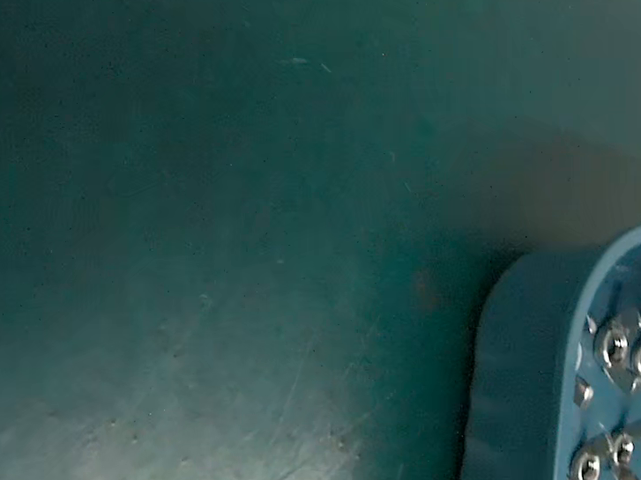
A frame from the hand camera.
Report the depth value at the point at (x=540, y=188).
Roughly 250 millimeters from the viewpoint.
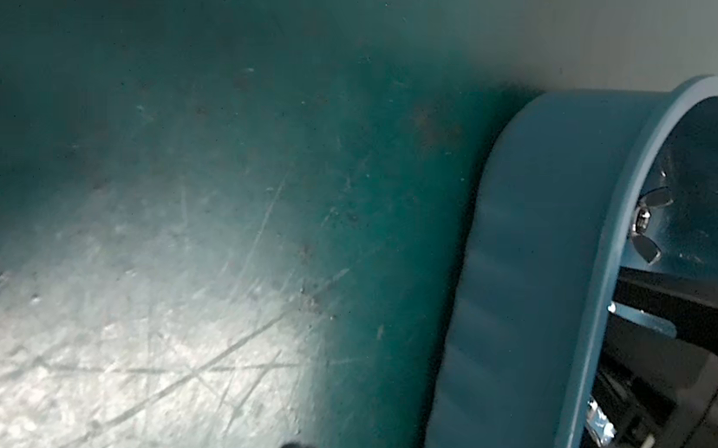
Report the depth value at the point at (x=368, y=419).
Roughly 193 millimeters from the viewpoint.
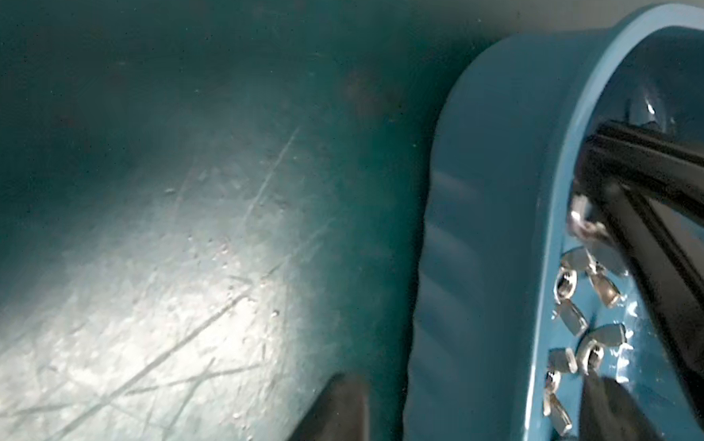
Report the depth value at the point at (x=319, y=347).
Roughly 169 millimeters from the viewpoint.
